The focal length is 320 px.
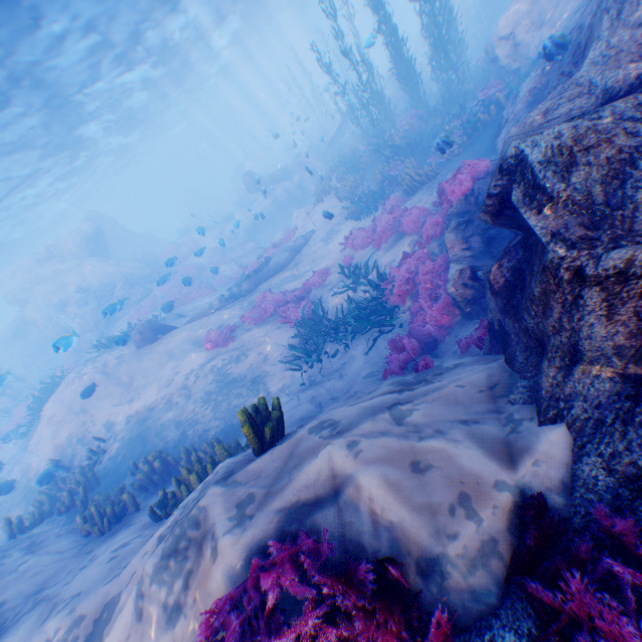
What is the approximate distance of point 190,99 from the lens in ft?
136

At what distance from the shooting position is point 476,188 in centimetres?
723

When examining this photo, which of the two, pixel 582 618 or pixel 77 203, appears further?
pixel 77 203

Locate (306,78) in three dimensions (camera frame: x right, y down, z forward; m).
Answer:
(-1.66, -27.62, 36.59)

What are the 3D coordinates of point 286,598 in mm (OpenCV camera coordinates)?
(-279, 2238, 2590)

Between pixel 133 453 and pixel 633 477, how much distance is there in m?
12.0

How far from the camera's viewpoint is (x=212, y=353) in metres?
12.6

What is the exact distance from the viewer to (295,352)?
1066 centimetres

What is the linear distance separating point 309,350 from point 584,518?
786 cm

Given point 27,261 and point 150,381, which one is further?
point 27,261

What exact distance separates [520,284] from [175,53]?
103ft

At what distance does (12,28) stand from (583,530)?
19487 millimetres

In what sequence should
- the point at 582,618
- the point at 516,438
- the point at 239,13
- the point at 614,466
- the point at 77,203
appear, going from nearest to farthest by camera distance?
the point at 582,618
the point at 614,466
the point at 516,438
the point at 239,13
the point at 77,203

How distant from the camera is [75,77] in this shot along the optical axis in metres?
17.0

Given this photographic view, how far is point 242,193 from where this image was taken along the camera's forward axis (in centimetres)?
3562

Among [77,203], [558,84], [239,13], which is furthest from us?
[77,203]

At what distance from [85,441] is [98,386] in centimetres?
220

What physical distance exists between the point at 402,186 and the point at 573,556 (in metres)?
13.8

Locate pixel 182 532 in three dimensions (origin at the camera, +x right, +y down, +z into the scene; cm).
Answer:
(-143, 217, 329)

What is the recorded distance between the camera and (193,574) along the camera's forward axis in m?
3.06

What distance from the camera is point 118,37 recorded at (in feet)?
55.0

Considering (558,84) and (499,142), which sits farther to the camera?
(499,142)

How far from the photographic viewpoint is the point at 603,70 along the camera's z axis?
13.5ft
